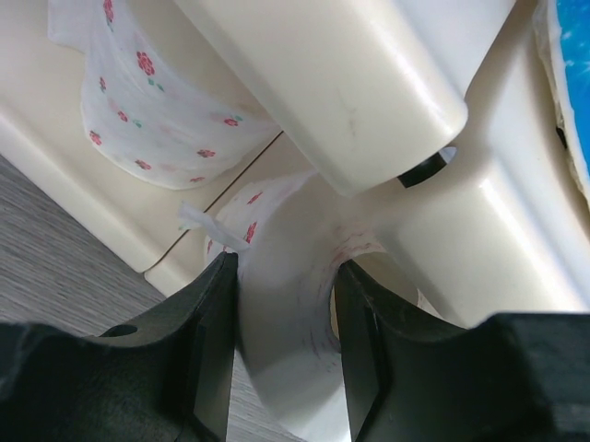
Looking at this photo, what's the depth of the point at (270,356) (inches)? 4.9 in from the camera.
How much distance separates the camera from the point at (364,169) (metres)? The depth is 0.063 m.
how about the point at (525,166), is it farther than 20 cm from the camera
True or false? False
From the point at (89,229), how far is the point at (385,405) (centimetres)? 19.6 cm or so.
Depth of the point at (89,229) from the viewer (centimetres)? Looks like 20.8 cm.
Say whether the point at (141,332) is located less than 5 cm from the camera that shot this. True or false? False
